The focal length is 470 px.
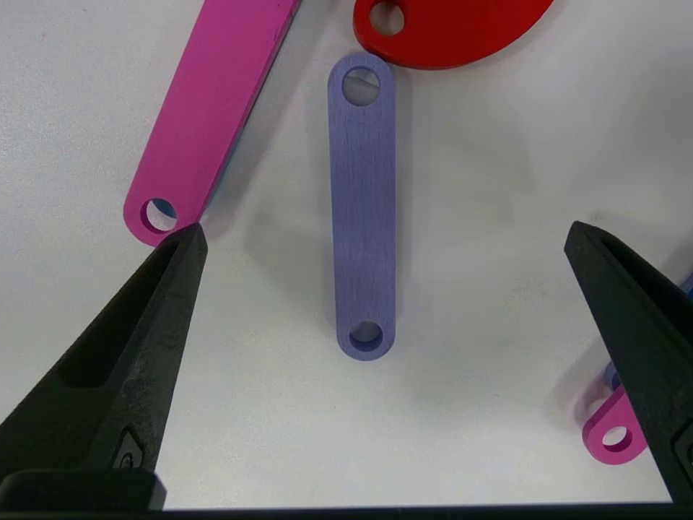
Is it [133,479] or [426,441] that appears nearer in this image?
[133,479]

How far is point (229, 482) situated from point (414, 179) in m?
0.120

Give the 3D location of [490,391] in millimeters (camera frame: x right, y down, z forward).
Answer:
(48, 43, 154)

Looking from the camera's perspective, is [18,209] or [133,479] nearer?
[133,479]

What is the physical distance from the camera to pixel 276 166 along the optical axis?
0.134m

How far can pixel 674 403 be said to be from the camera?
8.1 centimetres

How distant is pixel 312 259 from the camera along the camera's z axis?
0.142 meters

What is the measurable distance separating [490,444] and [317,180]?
0.107m

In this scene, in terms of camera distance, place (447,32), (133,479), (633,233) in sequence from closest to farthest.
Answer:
(133,479)
(447,32)
(633,233)

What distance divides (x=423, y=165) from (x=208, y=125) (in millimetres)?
60

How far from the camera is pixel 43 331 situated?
147 millimetres

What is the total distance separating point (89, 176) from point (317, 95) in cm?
7.0

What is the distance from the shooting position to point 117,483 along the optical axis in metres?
0.061

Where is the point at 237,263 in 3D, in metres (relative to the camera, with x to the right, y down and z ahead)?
(-0.033, 0.001, 0.142)

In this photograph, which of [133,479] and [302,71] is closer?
[133,479]

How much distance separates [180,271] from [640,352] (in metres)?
0.097

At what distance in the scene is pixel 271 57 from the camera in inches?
4.78

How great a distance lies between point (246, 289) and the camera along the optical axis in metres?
0.144

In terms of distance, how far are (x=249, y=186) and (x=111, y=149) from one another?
1.58 inches

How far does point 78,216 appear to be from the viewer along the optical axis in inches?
5.41

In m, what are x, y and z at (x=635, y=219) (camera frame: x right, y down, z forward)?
(0.088, -0.012, 0.139)

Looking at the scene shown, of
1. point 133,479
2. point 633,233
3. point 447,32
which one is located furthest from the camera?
point 633,233

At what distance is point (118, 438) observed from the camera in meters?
0.075
